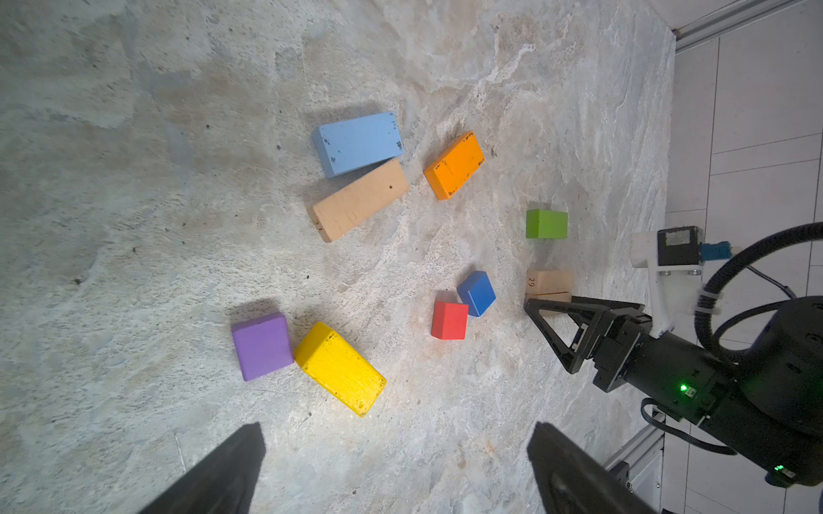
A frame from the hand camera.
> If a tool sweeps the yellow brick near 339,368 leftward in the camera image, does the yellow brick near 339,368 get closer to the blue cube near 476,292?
no
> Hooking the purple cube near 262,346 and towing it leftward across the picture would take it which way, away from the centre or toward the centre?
away from the centre
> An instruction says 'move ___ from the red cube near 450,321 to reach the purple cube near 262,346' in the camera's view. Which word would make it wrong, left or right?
right
